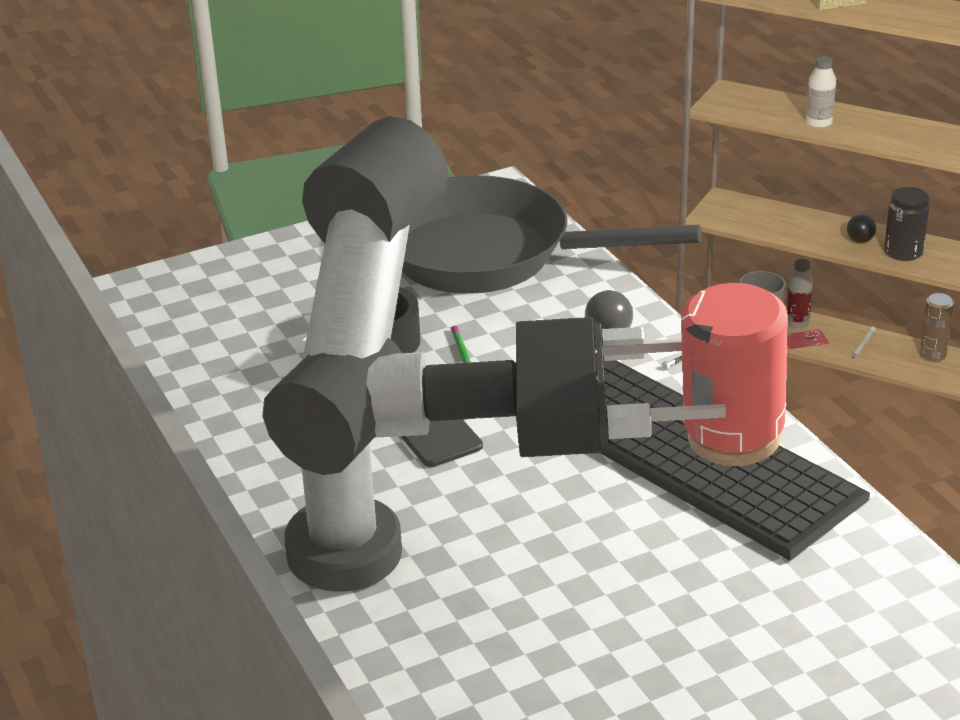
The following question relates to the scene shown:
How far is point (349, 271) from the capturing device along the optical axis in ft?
4.73

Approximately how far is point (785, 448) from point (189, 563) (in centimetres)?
64.9

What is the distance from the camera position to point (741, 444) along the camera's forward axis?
4.647ft

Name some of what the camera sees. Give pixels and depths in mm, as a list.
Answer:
- ball (610,310): 2031 mm
- jar (735,371): 1372 mm

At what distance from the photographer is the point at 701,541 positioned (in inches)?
69.54

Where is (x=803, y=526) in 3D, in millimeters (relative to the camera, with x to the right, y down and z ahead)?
(318, 164, 1754)

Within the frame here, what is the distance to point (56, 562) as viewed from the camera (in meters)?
3.15

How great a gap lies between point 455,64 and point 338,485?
3.25m

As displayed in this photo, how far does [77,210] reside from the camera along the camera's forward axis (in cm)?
419.4

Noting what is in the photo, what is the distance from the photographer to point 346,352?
142.3 centimetres

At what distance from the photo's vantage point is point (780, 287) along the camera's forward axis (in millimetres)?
3641

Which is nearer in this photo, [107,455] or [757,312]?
[757,312]

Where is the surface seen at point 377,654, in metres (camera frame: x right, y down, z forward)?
(-0.095, 0.272, 1.648)

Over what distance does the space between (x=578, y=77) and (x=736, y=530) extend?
10.071 ft

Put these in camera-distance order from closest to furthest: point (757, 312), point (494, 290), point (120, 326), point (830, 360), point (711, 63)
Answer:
1. point (757, 312)
2. point (120, 326)
3. point (494, 290)
4. point (830, 360)
5. point (711, 63)

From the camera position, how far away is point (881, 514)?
1792 mm

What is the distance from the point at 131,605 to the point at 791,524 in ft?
2.40
